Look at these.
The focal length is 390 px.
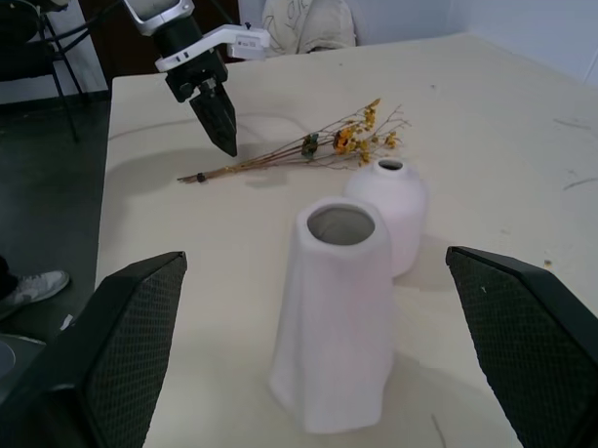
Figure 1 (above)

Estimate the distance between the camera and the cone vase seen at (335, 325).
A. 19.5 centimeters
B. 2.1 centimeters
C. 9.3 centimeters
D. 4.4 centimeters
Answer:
A.
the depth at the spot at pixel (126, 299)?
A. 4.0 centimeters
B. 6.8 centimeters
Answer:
B.
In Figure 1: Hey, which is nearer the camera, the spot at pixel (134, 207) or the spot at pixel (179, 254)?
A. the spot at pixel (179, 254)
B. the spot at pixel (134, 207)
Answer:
A.
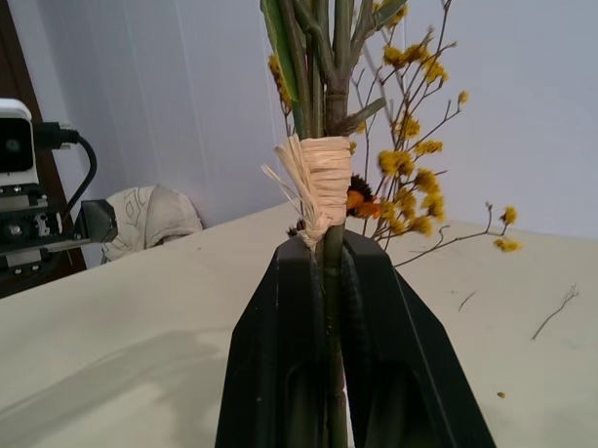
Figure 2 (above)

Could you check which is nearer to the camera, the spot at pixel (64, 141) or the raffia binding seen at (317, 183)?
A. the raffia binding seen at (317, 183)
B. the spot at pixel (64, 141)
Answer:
A.
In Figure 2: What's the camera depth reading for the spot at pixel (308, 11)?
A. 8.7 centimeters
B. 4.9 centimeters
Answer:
A.
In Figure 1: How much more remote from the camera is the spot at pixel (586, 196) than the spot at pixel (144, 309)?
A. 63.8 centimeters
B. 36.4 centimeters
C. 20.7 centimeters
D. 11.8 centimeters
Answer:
B.
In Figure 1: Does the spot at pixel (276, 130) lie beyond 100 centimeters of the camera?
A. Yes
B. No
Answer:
B.
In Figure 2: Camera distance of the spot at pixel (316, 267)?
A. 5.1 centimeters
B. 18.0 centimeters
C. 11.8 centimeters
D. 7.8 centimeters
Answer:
D.
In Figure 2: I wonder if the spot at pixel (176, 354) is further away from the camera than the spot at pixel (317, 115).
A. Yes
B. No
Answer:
A.
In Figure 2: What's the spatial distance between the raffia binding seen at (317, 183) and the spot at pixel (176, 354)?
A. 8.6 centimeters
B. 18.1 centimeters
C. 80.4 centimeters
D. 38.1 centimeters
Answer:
D.
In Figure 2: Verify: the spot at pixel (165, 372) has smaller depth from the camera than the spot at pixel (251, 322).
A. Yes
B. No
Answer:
B.
